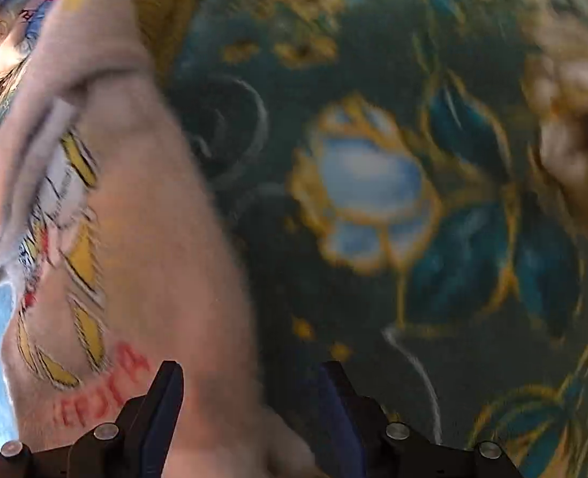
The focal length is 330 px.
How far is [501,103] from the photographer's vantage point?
127 mm

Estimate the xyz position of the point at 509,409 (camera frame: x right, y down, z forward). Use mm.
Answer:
(94, 65, 103)

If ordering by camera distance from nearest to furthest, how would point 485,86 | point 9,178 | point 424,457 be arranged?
point 424,457
point 485,86
point 9,178

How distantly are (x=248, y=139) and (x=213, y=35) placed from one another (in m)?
0.119

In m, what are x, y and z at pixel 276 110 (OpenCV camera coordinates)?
(-0.008, -0.074, 0.180)

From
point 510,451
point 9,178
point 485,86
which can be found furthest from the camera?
point 9,178

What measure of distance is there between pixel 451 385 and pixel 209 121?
196 millimetres

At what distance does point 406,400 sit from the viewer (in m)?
0.121

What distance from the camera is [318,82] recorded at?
172 millimetres

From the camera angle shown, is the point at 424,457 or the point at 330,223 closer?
the point at 424,457

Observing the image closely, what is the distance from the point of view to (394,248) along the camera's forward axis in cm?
13.9

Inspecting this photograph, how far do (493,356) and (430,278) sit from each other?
43 mm

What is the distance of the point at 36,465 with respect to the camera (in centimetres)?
4.9

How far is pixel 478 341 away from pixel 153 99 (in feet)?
0.672

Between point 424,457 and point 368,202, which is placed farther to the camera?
point 368,202

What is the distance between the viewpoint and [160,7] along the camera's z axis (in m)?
0.215

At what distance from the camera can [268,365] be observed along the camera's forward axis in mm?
148

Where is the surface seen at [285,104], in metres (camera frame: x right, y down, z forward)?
(-0.003, -0.077, 0.178)

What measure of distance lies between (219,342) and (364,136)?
120mm

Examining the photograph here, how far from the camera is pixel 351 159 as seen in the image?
0.156 metres

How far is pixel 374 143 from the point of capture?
0.153 meters

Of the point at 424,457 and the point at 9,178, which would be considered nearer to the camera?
the point at 424,457

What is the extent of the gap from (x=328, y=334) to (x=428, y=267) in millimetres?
53
